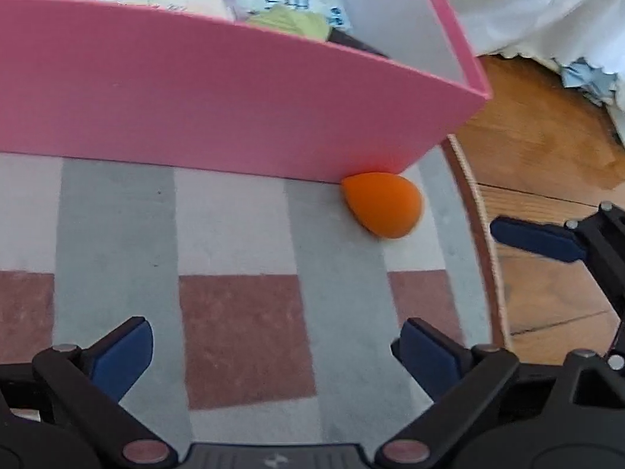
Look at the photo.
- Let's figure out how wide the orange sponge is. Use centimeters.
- That'd be about 4 cm.
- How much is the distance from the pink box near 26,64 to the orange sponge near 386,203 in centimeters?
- My estimate is 21 cm.
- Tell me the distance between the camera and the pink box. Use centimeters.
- Close to 15 cm.
